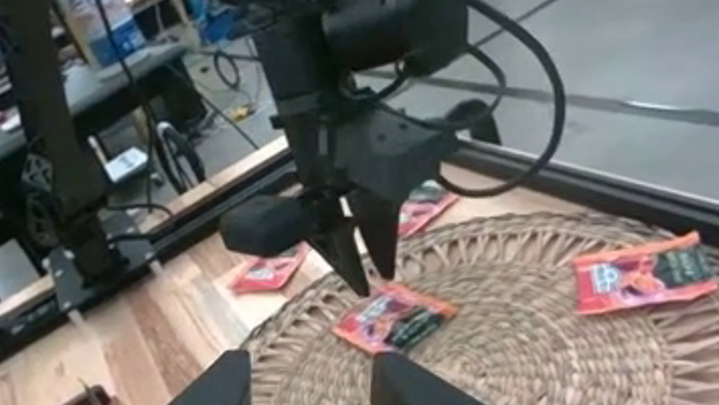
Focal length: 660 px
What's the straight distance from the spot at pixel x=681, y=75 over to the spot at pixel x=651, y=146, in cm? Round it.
Around 54cm

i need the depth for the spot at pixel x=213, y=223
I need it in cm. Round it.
Around 78cm

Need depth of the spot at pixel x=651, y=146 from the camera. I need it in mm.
Around 2475mm

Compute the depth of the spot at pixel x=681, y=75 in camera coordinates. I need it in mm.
Around 2853mm

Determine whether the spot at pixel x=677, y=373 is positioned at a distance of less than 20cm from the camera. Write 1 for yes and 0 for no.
0

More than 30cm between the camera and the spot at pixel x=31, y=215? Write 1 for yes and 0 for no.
1

